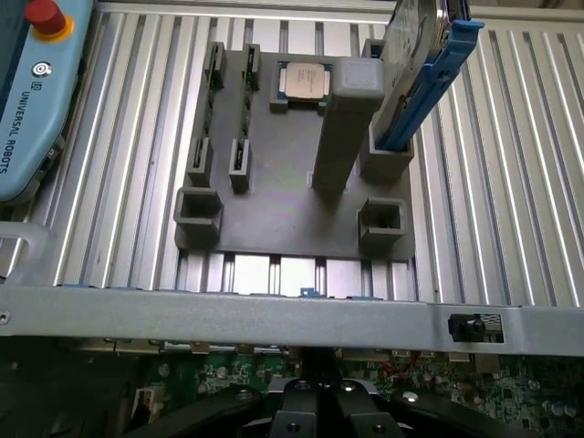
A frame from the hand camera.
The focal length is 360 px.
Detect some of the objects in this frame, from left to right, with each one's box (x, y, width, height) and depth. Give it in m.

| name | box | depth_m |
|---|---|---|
| metal server chassis | [0, 0, 584, 356] | 0.349 |
| green circuit board | [143, 353, 441, 85] | 0.259 |
| CPU processor chip | [280, 62, 49, 38] | 0.354 |

